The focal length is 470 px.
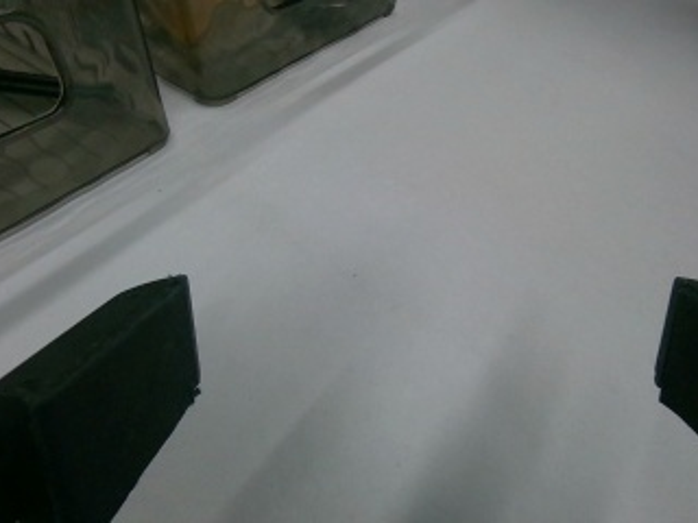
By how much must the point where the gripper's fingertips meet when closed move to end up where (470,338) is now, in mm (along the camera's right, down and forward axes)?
(19, 18, 33)

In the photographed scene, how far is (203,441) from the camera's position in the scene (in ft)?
0.40

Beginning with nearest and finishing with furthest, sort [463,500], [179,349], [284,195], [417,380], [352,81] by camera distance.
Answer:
[179,349]
[463,500]
[417,380]
[284,195]
[352,81]

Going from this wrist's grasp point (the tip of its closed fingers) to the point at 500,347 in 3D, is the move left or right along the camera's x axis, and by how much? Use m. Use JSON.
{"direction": "right", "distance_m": 0.028}

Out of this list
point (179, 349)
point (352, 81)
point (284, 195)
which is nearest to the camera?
point (179, 349)

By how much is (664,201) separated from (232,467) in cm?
19.6

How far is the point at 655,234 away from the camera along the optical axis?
17.9 cm

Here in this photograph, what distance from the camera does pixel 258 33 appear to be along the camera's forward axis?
0.682 feet

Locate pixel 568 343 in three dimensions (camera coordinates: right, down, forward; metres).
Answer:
(0.070, 0.026, 0.145)

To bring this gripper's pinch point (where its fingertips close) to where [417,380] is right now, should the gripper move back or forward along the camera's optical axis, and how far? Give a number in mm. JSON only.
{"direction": "forward", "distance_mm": 23}

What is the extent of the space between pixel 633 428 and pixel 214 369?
12.0cm

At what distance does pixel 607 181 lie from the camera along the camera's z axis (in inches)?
7.81

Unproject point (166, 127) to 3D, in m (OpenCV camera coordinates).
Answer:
(-0.072, -0.053, 0.192)

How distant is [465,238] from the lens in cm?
17.1

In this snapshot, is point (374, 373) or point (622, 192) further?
point (622, 192)

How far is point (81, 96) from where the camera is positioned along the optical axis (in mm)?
156

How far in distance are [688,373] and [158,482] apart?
0.12 metres

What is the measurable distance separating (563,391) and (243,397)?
9.2 cm

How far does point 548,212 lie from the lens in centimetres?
18.3

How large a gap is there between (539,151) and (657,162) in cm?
5.8

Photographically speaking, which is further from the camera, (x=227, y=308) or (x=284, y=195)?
(x=284, y=195)

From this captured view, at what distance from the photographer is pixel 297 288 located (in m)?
0.15

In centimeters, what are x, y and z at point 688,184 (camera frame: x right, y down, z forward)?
(15.3, -3.5, 20.2)

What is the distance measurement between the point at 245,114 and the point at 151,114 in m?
0.04

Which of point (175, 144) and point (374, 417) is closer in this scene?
point (374, 417)

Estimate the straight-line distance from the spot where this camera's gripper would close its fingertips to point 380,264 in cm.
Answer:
5.1

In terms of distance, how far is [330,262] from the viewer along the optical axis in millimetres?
161
